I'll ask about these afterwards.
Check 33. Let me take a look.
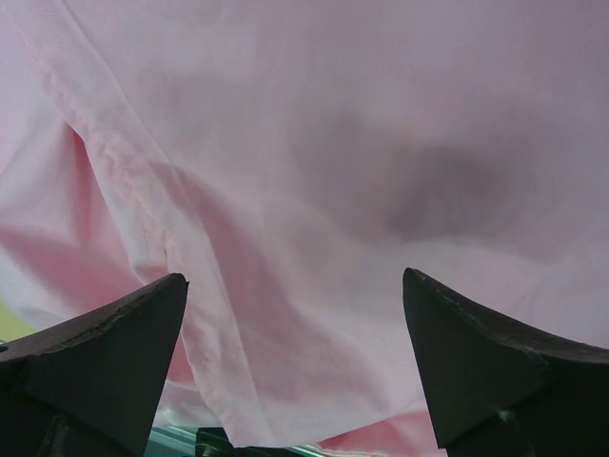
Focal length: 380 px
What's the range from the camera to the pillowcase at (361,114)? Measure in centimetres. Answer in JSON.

{"estimate_cm": 14.2}

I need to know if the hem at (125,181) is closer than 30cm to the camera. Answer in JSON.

{"estimate": true}

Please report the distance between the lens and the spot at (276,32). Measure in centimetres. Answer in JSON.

{"estimate_cm": 13.4}

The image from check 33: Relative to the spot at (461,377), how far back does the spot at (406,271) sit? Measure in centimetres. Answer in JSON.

{"estimate_cm": 5.4}

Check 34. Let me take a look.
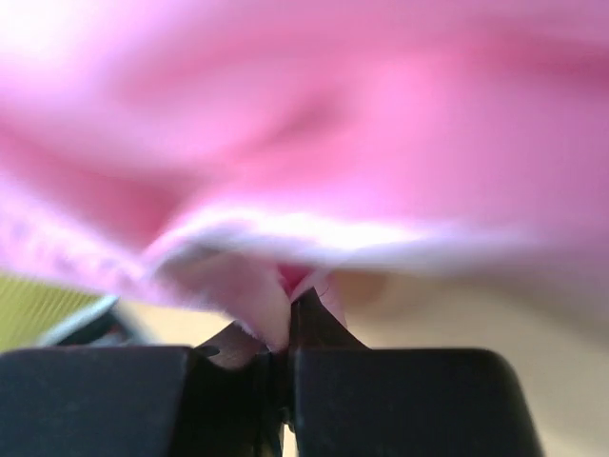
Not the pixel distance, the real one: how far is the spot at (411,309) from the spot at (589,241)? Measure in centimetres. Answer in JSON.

{"estimate_cm": 7.5}

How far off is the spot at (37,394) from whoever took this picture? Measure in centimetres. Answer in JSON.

{"estimate_cm": 3.2}

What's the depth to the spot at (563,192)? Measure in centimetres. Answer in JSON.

{"estimate_cm": 11.2}

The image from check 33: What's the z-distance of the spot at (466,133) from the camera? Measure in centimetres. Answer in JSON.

{"estimate_cm": 13.8}

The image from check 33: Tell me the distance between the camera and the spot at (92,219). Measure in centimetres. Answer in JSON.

{"estimate_cm": 21.8}

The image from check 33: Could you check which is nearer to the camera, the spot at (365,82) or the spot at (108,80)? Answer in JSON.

{"estimate": "spot at (365,82)"}

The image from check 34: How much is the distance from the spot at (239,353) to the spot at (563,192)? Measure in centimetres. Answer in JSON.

{"estimate_cm": 10.5}

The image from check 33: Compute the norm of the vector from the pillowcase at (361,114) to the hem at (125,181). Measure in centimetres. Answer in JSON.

{"estimate_cm": 12.1}

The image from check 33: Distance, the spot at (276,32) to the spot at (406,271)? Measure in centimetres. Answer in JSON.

{"estimate_cm": 10.2}

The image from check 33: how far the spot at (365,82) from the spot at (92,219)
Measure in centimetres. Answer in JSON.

{"estimate_cm": 17.5}

